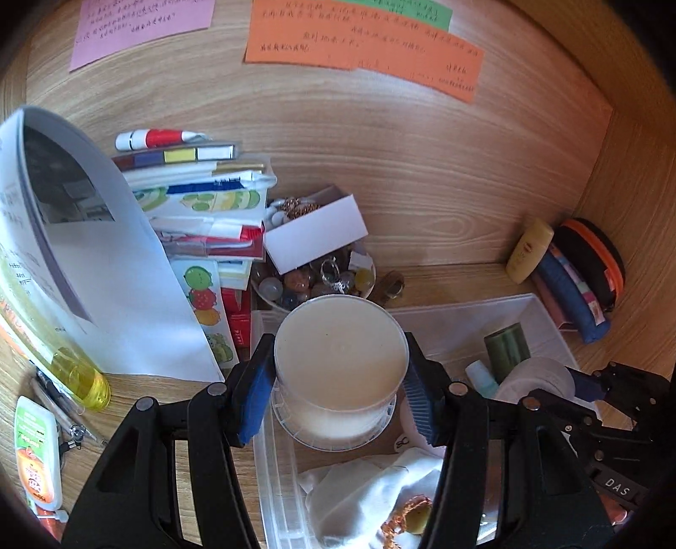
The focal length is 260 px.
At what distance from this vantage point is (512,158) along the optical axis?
24.1 cm

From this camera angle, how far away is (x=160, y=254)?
90mm

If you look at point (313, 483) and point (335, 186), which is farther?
point (335, 186)

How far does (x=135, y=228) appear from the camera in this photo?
7.6 cm

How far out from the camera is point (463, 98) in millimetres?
187

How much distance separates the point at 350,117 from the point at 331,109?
0.058ft

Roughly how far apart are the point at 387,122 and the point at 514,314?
217 millimetres

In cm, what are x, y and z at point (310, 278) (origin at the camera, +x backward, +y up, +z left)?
(-19.6, -0.3, 2.2)

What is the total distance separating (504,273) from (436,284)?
0.464 ft

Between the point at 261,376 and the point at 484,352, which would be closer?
the point at 261,376

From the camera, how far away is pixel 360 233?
0.608 feet

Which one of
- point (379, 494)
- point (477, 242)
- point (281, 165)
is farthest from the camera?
point (477, 242)

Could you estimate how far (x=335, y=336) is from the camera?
0.326ft

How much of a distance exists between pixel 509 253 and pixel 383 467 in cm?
39.2

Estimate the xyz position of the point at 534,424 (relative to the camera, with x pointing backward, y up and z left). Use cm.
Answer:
(-5.1, -4.5, -5.8)

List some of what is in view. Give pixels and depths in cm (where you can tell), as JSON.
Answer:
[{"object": "dark green bottle", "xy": [507, 348], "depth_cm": 19.3}, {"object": "clear plastic bin", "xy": [270, 474]}, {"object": "cream-white round jar", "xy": [342, 363], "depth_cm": 9.1}, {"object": "clear lid", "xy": [536, 375]}, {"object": "white cloth pouch", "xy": [363, 493], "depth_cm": 7.4}, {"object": "red-and-white pen", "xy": [156, 139], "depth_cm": 14.2}]

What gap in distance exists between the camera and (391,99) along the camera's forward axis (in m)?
0.184

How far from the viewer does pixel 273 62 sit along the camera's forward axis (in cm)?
14.5
